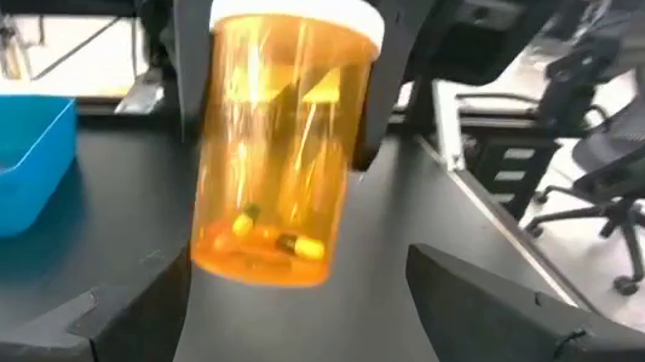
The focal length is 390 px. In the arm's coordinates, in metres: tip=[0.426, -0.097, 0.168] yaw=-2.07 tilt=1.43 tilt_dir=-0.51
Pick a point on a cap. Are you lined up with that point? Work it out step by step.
Cap: at (297, 4)
Spot straight below the gripper: (302, 258)
Offset right in the picture: about -0.009 m
Offset up in the picture: about 0.003 m
Picture right, in the arm's axes = (cos(yaw), sin(yaw)) = (cos(-2.07), sin(-2.07)) = (-0.479, -0.878)
Picture up, in the arm's axes = (-sin(yaw), cos(yaw)) = (0.878, -0.479)
Move = offset right * picture right + offset up * picture up = -0.009 * (-0.479, -0.878) + 0.003 * (0.878, -0.479) = (0.007, 0.006) m
Target = tip + move = (0.426, -0.097) + (0.007, 0.006) = (0.433, -0.091) m
Distance to move = sqrt(0.007^2 + 0.006^2) = 0.009 m
Lined up (within 0.02 m)? 0.009 < 0.02, so yes
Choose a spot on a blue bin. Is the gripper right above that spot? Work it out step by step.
Blue bin: at (21, 200)
Spot straight below the gripper: (302, 258)
Offset right in the picture: about -0.208 m
Offset up in the picture: about 0.198 m
Picture right, in the arm's axes = (cos(yaw), sin(yaw)) = (cos(-2.07), sin(-2.07)) = (-0.479, -0.878)
Picture up, in the arm's axes = (-sin(yaw), cos(yaw)) = (0.878, -0.479)
Move = offset right * picture right + offset up * picture up = -0.208 * (-0.479, -0.878) + 0.198 * (0.878, -0.479) = (0.273, 0.088) m
Target = tip + move = (0.426, -0.097) + (0.273, 0.088) = (0.699, -0.009) m
Distance to move = sqrt(0.273^2 + 0.088^2) = 0.287 m
Lined up (within 0.02 m)? 0.287 >= 0.02, so no
